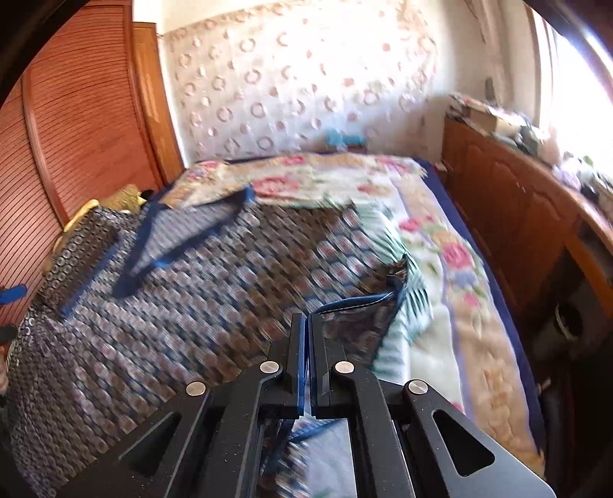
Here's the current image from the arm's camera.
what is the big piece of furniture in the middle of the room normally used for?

it's used for sleeping or lying down on.

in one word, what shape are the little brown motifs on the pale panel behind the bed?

round

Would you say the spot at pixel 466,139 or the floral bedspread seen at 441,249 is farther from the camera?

The spot at pixel 466,139

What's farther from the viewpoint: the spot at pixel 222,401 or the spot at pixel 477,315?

The spot at pixel 477,315

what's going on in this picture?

a black gripper points at a bed with a floral cover and a dark patterned garment spread out on it, with wooden cabinets along the right side of the room.

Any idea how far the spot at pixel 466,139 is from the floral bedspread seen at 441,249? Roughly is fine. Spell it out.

One thousand one hundred fifty-one millimetres

